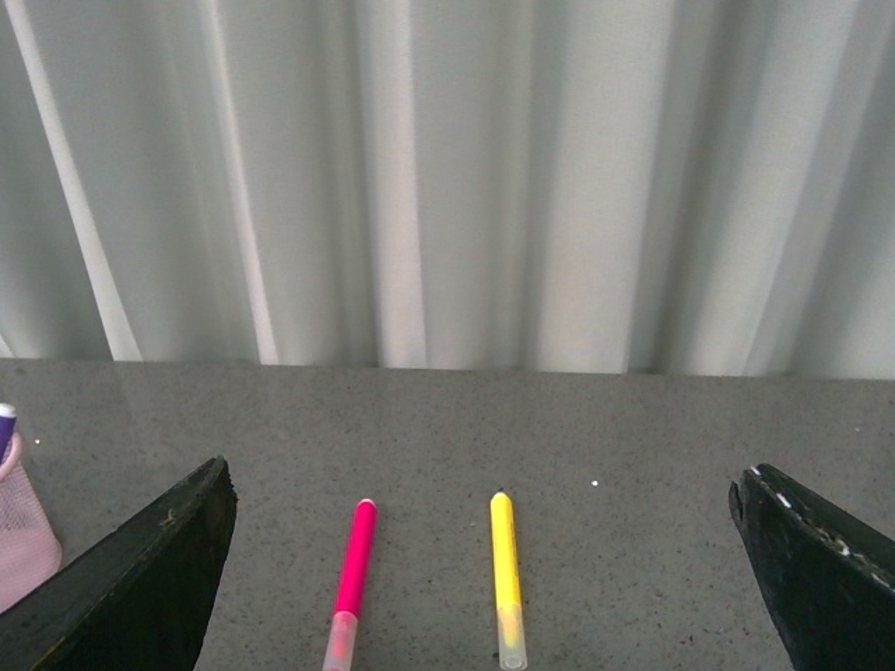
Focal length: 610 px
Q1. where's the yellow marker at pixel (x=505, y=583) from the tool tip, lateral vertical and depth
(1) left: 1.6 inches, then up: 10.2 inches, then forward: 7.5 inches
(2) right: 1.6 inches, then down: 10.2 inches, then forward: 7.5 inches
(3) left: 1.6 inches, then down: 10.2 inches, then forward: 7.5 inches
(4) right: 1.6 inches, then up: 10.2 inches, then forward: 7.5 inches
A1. 2

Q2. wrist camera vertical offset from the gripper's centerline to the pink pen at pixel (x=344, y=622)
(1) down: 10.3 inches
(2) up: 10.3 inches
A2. 1

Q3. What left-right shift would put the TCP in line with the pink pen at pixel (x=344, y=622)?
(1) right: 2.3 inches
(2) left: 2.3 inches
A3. 2

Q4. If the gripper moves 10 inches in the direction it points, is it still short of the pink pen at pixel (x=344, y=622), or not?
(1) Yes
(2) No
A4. 2

